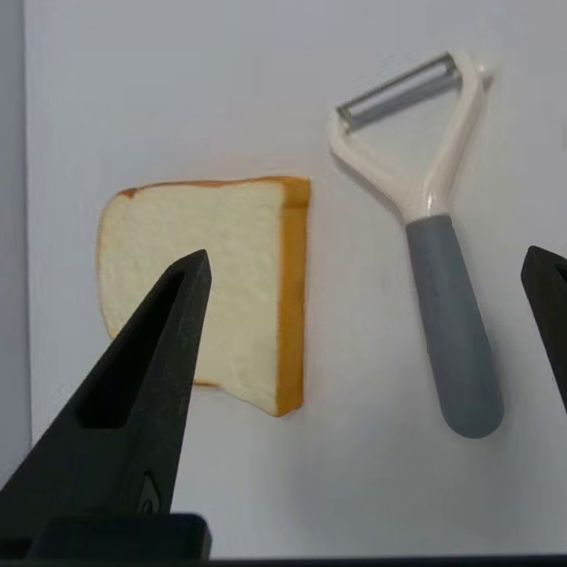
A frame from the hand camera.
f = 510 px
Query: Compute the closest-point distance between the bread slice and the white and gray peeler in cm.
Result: 1.6 cm.
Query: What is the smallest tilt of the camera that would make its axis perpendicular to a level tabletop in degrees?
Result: 38°.
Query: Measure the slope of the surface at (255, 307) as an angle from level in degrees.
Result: 1°.
